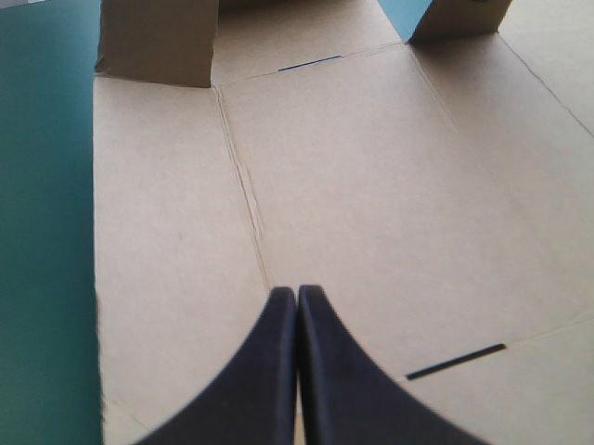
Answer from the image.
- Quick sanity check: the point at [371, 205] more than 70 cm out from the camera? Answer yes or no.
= No.
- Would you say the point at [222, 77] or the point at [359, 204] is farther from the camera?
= point at [222, 77]
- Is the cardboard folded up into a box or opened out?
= Opened out, mostly flat
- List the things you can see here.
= A creased brown cardboard sheet with flaps, a dark green surface, and dark gripper fingers.
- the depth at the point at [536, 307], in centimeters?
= 26.9
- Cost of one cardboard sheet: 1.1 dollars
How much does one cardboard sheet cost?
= 1.1 dollars
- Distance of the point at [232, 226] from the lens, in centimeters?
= 29.1
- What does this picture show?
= A flattened piece of brown cardboard lies on a dark green surface, with the dark tips of a gripper at the bottom of the view.
